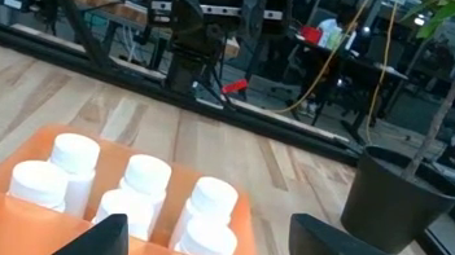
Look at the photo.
State the lateral offset of the bottle at column 75, row 152 with respect to the gripper tips. [cm] left: 8.0 centimetres
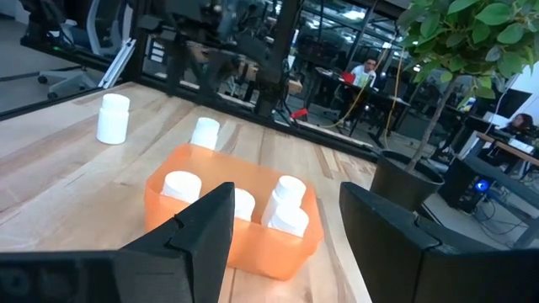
State the lateral offset of the orange basket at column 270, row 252 with respect to the gripper tips. [cm] left: 0.8 centimetres
